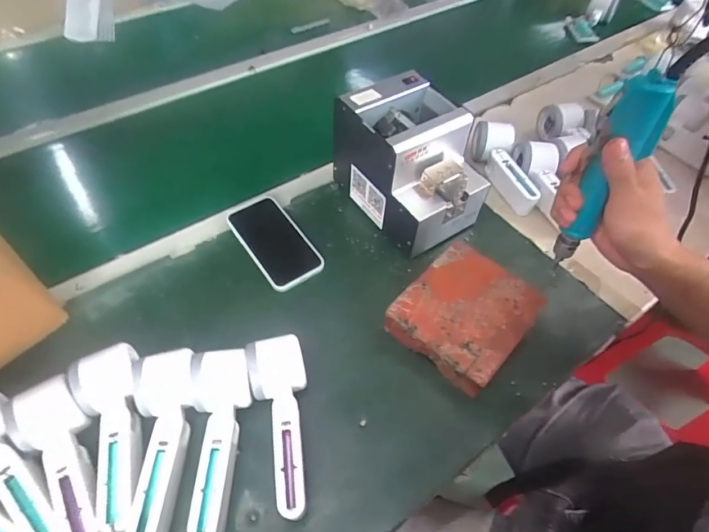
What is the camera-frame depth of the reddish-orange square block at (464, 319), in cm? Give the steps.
Edge pixels: (522, 279), (444, 376)
Real size across the line of sight ≈ 14.5 cm
Size in the image = √((522 - 444)² + (376 - 279)²) = 124 px
Focal length ≈ 430 px
Distance = focal length × real size / size in the image = 430 × 14.5 / 124 = 50.3 cm
